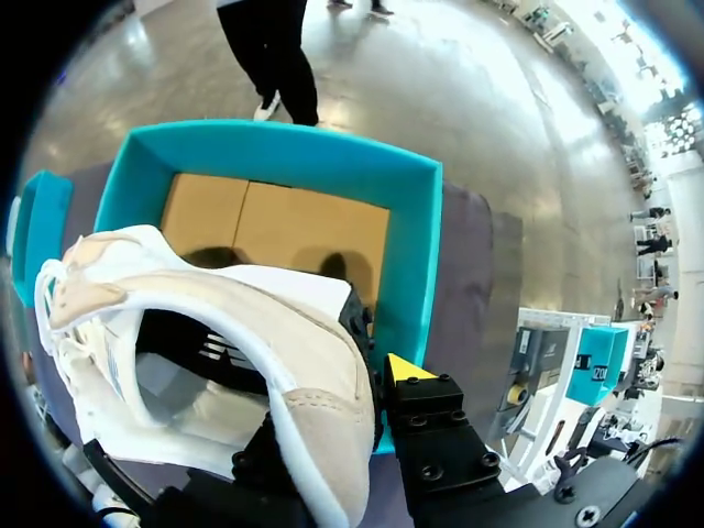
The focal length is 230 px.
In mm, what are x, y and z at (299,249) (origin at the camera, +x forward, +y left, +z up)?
(300, 90, 29)

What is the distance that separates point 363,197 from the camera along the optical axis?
30.6cm

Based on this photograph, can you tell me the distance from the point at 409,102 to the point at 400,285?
1.588 m

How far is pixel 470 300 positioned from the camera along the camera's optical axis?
1.212 feet

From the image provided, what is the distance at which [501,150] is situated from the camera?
148.8cm

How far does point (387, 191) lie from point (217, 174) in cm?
24.6

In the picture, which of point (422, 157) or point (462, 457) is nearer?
point (462, 457)

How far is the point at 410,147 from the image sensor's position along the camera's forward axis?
4.134 ft

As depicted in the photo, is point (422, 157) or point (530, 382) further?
point (530, 382)

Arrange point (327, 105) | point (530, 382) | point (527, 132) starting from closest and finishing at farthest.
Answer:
point (530, 382) → point (327, 105) → point (527, 132)

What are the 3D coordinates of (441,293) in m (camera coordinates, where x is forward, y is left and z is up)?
(0.354, -0.117, -0.036)

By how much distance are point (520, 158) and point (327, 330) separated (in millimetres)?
2252

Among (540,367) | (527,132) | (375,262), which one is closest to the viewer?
(375,262)

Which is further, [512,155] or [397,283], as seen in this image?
[512,155]

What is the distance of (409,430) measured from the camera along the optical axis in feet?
0.210

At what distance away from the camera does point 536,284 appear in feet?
4.977

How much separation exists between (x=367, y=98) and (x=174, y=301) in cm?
160.6

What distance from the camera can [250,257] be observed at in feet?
0.927

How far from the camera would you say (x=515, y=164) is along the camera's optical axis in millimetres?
1522

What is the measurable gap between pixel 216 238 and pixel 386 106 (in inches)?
57.09

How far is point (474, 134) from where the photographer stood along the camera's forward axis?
1417 millimetres

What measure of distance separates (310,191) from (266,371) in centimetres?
28.4

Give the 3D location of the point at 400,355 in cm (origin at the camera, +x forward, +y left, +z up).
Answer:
(22.1, -3.4, -8.6)
